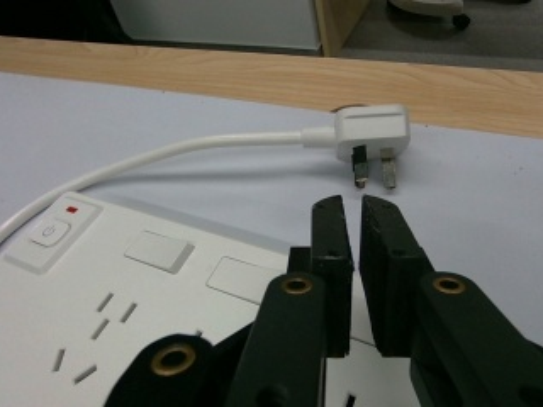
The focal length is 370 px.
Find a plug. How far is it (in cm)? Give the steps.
Position in the image: (372, 126)
Edge pixels: (336, 147), (406, 147)
Span in pixels = 406 - 336 = 70 px
Physical span: about 3.5 cm
Depth = focal length * physical span / span in pixels = 370 * 3.5 / 70 = 18.5 cm
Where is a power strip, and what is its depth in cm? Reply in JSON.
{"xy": [109, 280], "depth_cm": 14.9}
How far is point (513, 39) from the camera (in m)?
1.428
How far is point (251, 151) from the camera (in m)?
0.227
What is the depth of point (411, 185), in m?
0.190
